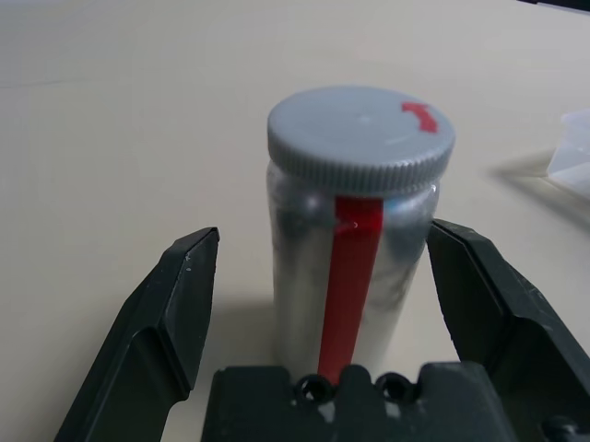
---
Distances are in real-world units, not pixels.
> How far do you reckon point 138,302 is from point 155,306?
Approx. 0.005 metres
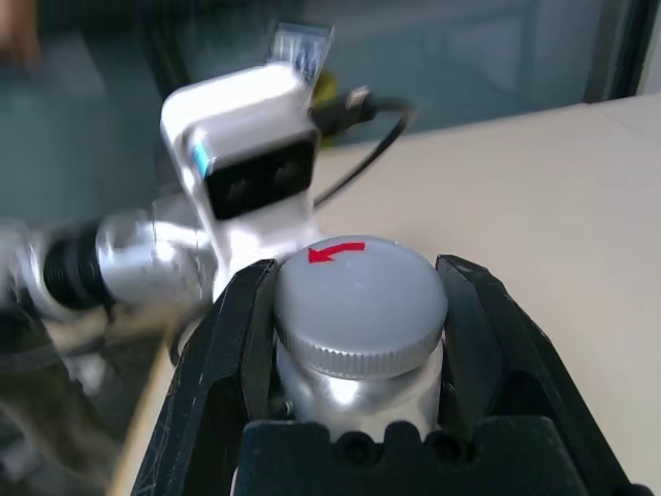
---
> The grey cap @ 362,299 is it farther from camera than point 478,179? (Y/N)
N
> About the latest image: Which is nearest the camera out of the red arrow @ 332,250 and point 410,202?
The red arrow @ 332,250
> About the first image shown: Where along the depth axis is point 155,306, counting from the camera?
Approx. 0.081 metres
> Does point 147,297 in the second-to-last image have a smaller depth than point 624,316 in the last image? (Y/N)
Y
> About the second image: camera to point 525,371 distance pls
Approx. 0.075 metres
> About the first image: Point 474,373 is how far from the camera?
Approx. 0.062 metres
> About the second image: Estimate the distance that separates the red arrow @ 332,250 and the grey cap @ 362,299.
Approx. 0.024 metres
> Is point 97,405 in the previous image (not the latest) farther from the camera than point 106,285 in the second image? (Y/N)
N
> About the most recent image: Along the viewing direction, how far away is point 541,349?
Approx. 0.080 metres
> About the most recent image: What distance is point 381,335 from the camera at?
Approx. 0.099 metres
